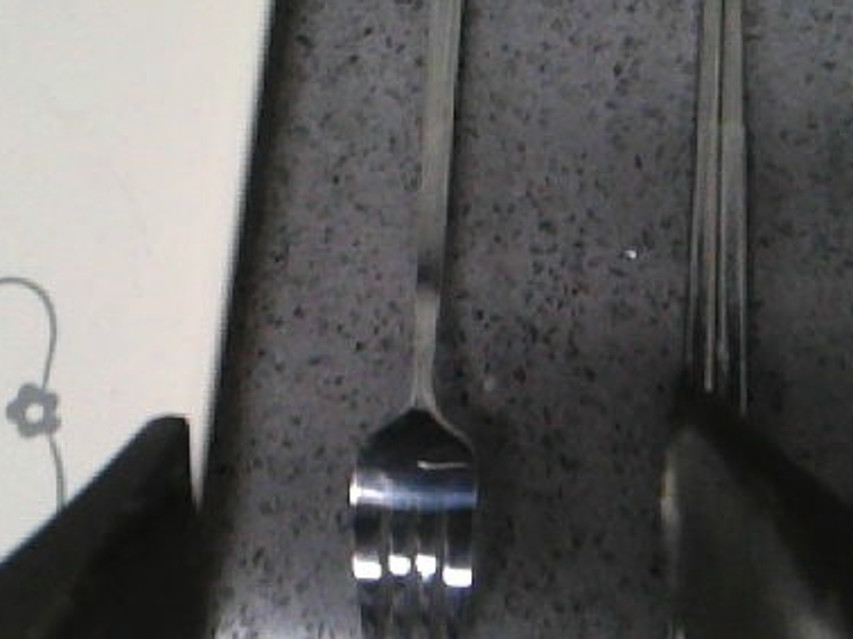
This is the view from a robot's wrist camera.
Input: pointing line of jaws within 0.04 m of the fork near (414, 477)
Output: No.
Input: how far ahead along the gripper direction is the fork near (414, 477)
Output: Around 8.1 cm.
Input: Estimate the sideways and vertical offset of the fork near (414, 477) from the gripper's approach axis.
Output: Left: 0.3 cm, down: 5.7 cm.
